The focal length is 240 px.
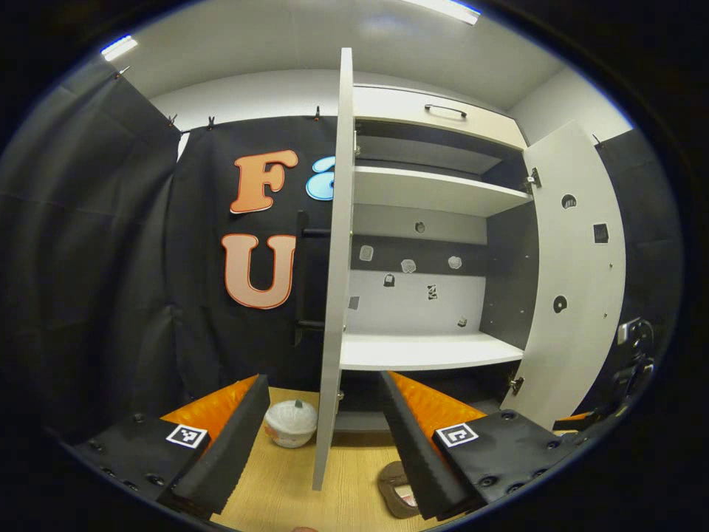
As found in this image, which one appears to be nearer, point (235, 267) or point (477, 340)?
point (477, 340)

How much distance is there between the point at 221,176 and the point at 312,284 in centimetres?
66.8

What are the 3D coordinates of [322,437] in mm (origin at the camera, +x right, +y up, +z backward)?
(-27, -215, -195)

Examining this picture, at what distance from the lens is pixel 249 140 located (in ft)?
2.872

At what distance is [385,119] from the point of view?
47.1 cm

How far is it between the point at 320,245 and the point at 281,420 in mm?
656

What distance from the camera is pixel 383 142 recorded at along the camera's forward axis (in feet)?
1.922

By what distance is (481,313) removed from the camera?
2.233 ft

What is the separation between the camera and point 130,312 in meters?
0.497

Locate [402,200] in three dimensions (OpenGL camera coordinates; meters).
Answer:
(0.138, 0.207, -0.635)

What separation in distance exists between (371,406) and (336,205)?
56.2 centimetres

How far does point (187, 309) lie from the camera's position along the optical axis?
746 mm

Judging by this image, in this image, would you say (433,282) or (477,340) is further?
(433,282)

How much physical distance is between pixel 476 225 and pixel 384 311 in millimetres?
434

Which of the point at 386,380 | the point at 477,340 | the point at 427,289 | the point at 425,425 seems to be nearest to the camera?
the point at 425,425

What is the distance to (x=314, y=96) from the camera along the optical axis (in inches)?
38.81

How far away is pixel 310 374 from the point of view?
842 mm
